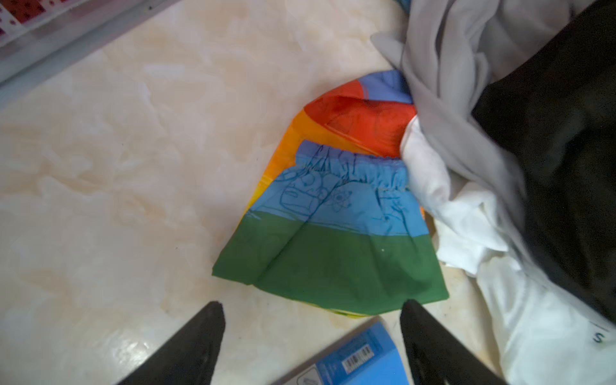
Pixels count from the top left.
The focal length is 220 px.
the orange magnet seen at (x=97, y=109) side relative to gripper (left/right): not in the image
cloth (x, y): (x=333, y=260)
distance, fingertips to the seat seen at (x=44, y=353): can't see any seat
